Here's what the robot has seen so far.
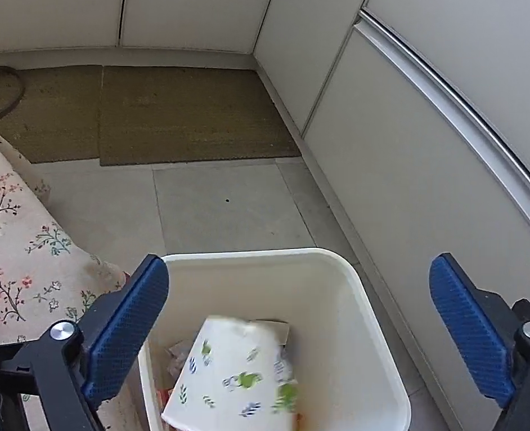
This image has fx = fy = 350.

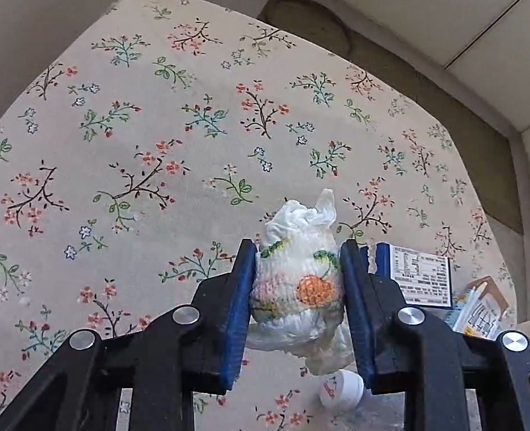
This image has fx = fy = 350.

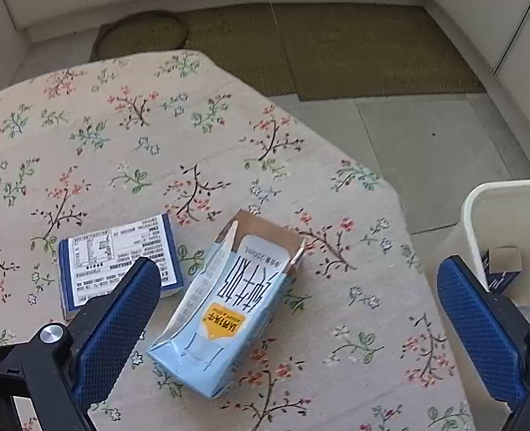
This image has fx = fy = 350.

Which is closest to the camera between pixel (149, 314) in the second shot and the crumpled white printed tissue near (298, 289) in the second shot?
The crumpled white printed tissue near (298, 289) in the second shot.
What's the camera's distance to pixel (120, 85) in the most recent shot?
Approximately 0.321 meters.
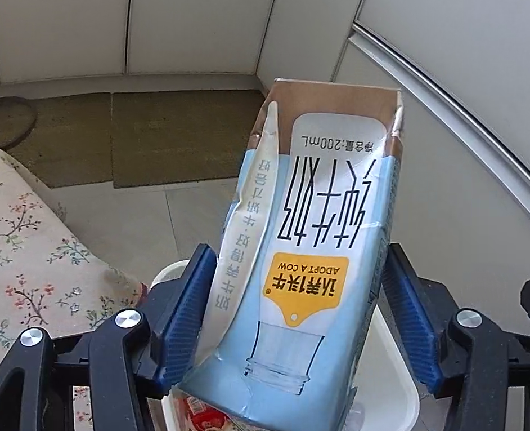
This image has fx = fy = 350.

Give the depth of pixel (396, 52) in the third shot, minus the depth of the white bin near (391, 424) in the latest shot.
0.462 meters.
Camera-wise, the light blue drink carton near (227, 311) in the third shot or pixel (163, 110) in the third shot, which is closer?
The light blue drink carton near (227, 311) in the third shot.
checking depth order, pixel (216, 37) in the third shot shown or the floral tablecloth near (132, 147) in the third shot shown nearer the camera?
The floral tablecloth near (132, 147) in the third shot shown.
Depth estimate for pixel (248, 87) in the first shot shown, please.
Approximately 0.981 meters.
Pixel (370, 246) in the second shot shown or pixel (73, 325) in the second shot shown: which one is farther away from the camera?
Pixel (370, 246) in the second shot shown.
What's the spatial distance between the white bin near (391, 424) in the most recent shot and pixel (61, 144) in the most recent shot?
Approximately 0.874 meters.
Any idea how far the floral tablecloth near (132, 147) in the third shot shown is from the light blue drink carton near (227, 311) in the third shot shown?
Approximately 0.170 meters.
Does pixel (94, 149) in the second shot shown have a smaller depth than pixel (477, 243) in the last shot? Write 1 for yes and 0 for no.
1
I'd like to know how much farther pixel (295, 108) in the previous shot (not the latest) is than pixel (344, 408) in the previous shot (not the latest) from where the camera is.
Approximately 0.456 meters.
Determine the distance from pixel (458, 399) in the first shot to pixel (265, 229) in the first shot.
Approximately 0.485 meters.
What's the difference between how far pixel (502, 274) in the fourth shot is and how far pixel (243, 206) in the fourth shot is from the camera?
Approximately 0.254 meters.
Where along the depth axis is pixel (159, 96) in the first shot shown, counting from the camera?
Approximately 0.852 meters.
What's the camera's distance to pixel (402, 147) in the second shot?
Approximately 0.364 meters.
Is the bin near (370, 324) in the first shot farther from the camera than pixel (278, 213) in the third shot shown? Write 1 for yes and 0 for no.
1
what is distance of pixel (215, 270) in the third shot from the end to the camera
Approximately 0.254 meters.
